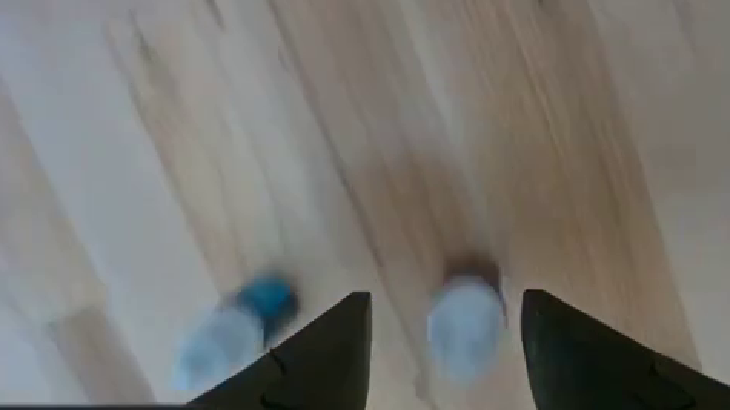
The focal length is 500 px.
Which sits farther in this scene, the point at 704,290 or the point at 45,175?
the point at 45,175

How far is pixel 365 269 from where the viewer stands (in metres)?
0.149

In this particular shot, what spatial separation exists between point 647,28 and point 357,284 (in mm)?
104

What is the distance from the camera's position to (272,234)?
155 mm

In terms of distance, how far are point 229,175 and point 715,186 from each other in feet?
0.443

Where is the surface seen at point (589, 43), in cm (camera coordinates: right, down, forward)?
(5.6, -4.1, 12.2)

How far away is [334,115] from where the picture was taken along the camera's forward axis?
0.144 metres

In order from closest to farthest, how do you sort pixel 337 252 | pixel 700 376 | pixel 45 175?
pixel 700 376 → pixel 337 252 → pixel 45 175

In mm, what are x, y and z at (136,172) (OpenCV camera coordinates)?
(-72, -10, 164)

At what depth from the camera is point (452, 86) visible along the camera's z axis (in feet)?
0.438

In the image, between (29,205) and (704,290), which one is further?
(29,205)

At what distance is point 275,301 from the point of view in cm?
14.6

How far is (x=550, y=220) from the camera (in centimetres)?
13.2

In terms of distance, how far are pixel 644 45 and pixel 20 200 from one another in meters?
0.199

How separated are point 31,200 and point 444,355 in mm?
153

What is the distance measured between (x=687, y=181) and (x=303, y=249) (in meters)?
0.108

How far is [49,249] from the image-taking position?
7.05 inches

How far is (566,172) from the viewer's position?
12.9 centimetres

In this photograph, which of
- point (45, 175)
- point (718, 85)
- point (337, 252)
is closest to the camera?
point (718, 85)

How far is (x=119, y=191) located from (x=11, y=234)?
0.049m

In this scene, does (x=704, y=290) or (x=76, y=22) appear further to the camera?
(x=76, y=22)

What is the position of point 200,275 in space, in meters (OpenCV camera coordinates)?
(-0.053, 0.023, 0.165)

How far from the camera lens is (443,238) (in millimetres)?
141
